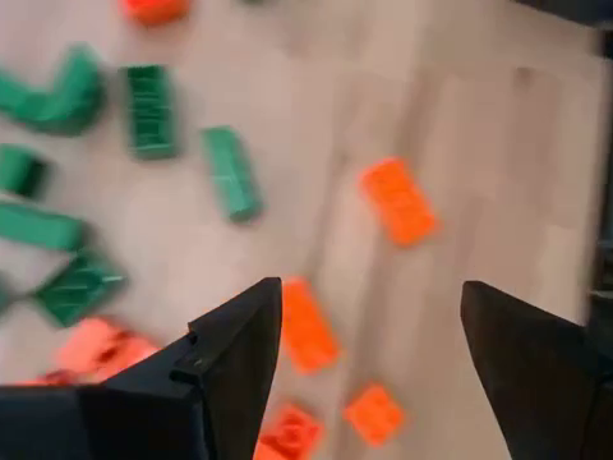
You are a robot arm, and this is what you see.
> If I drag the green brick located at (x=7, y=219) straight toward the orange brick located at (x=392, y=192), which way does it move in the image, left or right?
right
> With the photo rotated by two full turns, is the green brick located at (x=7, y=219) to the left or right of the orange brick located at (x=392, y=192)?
left
